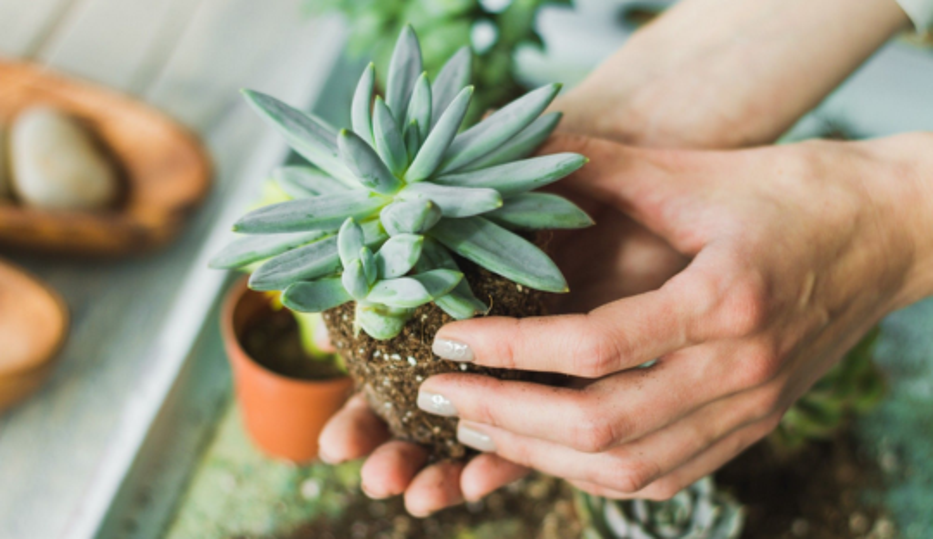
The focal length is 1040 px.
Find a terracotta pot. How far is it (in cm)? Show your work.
Pixel: (273, 393)
Endpoints: (227, 298), (313, 458)
Span in pixels = √((313 - 227)² + (458 - 298)²) = 182 px
Physical span ≈ 8.2 cm
Distance from the camera = focal length × physical span / span in pixels = 1040 × 8.2 / 182 = 46.9 cm
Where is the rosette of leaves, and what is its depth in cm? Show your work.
Pixel: (406, 197)
Endpoints: (213, 263), (579, 156)
Span in pixels = √((579 - 213)² + (263 - 156)²) = 381 px
Physical span ≈ 11.4 cm
Distance from the camera = focal length × physical span / span in pixels = 1040 × 11.4 / 381 = 31.1 cm
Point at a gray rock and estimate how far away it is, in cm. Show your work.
Pixel: (57, 163)
Endpoints: (14, 121), (104, 206)
Span in pixels = √((104 - 14)² + (206 - 121)²) = 124 px
Physical span ≈ 6.7 cm
Distance from the camera = focal length × physical span / span in pixels = 1040 × 6.7 / 124 = 56.2 cm
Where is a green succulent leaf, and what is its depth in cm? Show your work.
Pixel: (311, 213)
Endpoints: (234, 225), (387, 201)
Span in pixels = √((387 - 234)² + (225 - 201)²) = 155 px
Physical span ≈ 4.6 cm
Distance from the camera = focal length × physical span / span in pixels = 1040 × 4.6 / 155 = 30.9 cm
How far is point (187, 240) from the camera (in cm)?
61.4
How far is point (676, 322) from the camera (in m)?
0.319
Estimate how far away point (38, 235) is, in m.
0.550
